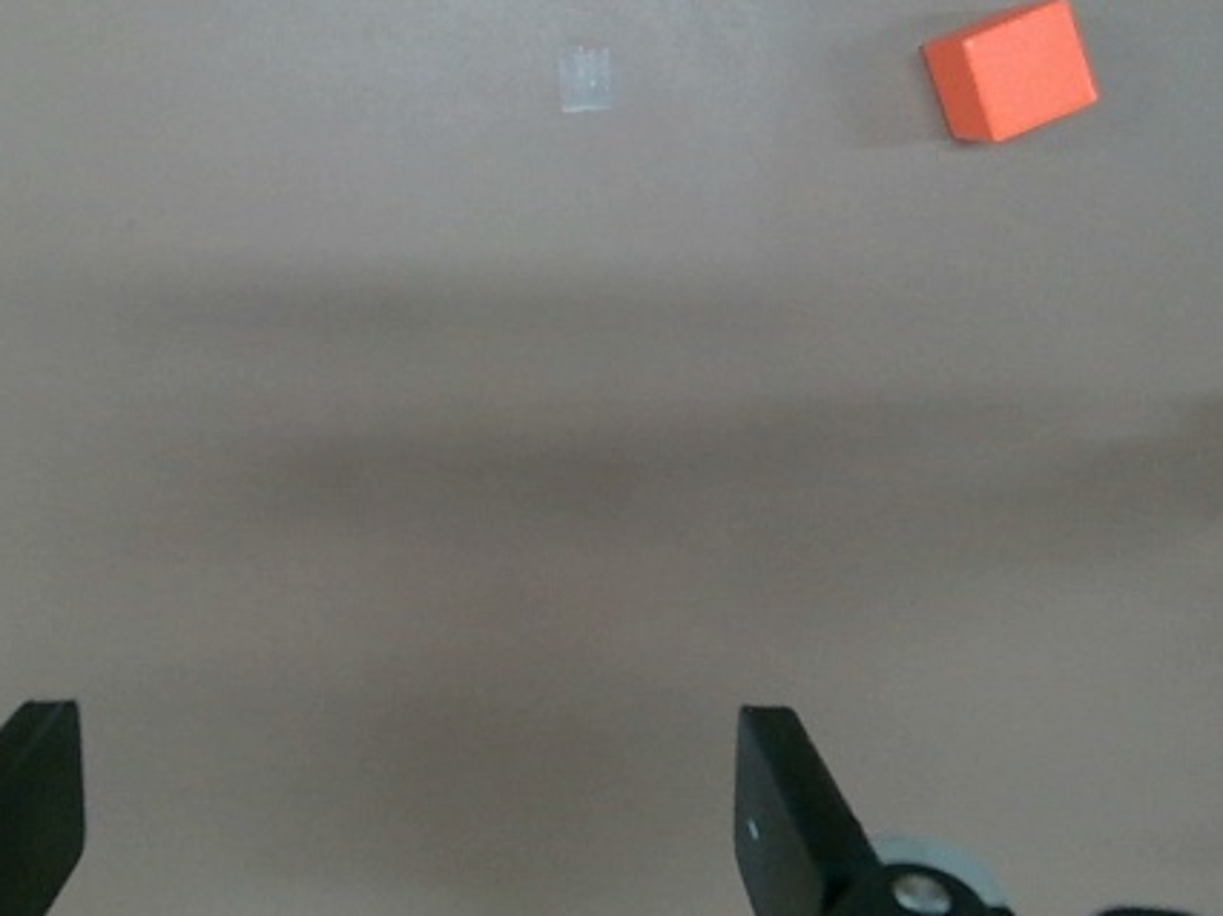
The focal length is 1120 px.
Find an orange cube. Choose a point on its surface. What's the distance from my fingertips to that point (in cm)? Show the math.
Where the fingertips would meet: pixel (412, 731), depth ≈ 16.4 cm
Orange cube: pixel (1011, 70), depth ≈ 49.2 cm
Forward = object depth − fingertip depth = 49.2 − 16.4 = 32.8 cm
Right of the fingertips ≈ 24.6 cm
Down from the fingertips ≈ -16.9 cm
Distance = √(forward² + right² + down²) = √(32.8² + 24.6² + (-16.9)²) = 44.3 cm
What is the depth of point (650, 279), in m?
0.552
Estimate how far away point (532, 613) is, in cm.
58.8
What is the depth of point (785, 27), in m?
0.524
